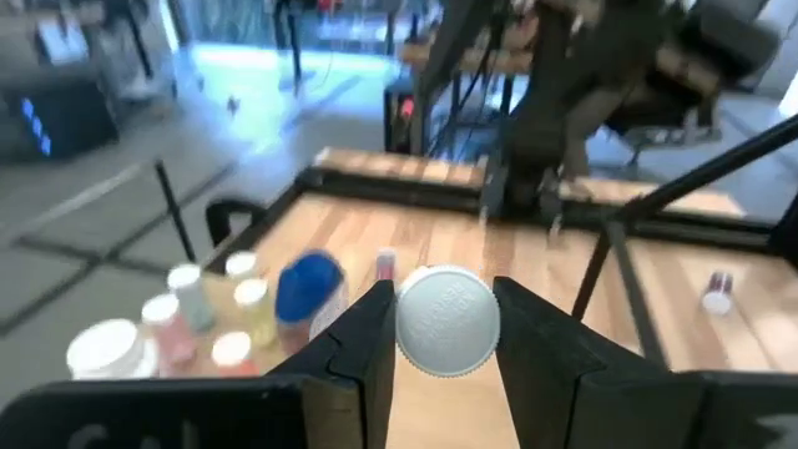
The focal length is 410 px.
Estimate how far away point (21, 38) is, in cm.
284.5
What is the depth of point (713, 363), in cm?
40.9
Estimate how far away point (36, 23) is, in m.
2.878
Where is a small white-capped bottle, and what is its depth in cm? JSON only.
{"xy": [448, 323], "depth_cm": 9.5}
